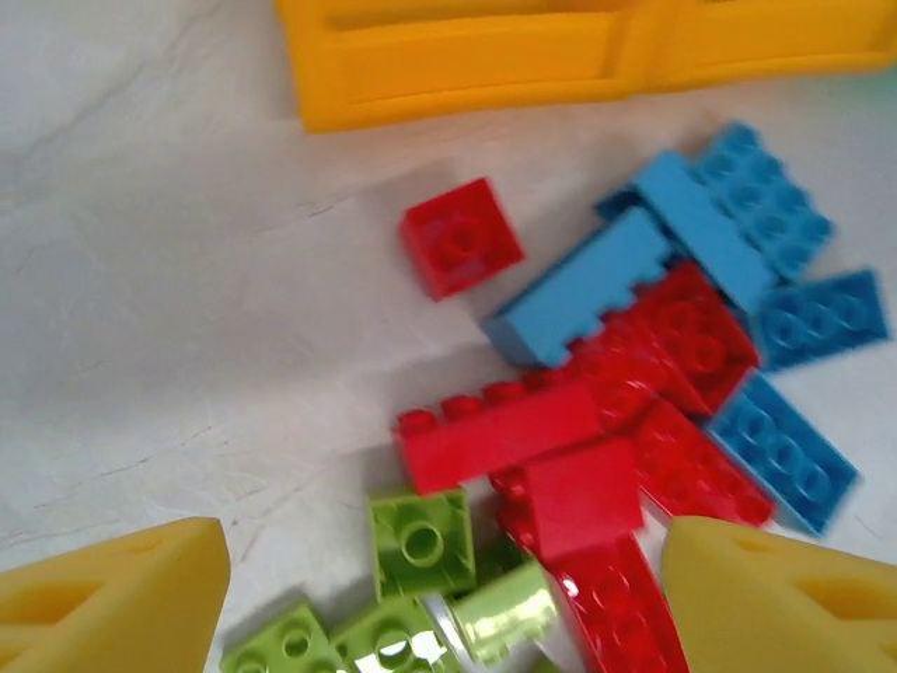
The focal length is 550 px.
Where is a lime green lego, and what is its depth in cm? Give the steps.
Location: (422, 533)
Endpoints: (375, 549), (471, 539)
Apparent size = √((471 - 375)² + (549 - 539)²) = 97 px
Physical size ≈ 3.1 cm
Depth = focal length · physical size / apparent size = 550 · 3.1 / 97 = 17.6 cm
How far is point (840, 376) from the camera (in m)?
0.242
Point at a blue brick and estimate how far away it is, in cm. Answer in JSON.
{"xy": [758, 428], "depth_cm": 20.7}
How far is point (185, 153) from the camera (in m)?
0.187
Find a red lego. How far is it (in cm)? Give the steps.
Location: (459, 239)
Endpoints: (412, 262), (503, 216)
Apparent size = √((503 - 412)² + (262 - 216)²) = 102 px
Physical size ≈ 3.5 cm
Depth = focal length · physical size / apparent size = 550 · 3.5 / 102 = 18.9 cm
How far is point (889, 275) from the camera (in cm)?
25.2
